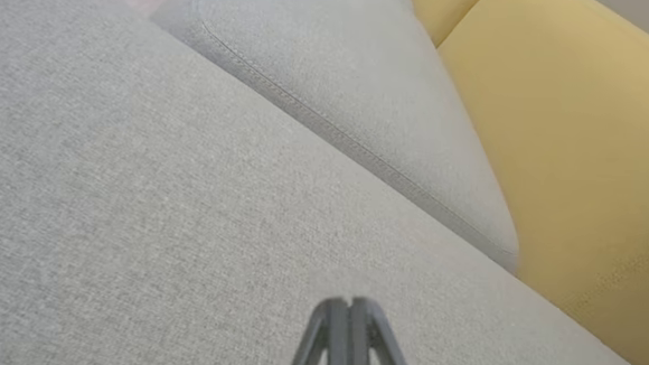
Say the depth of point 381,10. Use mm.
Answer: It's roughly 1098 mm from the lens.
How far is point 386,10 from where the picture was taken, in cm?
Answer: 113.7 cm or so.
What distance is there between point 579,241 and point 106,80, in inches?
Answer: Looks like 26.1 in.
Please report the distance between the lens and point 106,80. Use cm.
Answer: About 30.7 cm from the camera.
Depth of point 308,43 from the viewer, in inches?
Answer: 26.9 in from the camera.
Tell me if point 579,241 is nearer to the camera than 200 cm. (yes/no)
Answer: yes
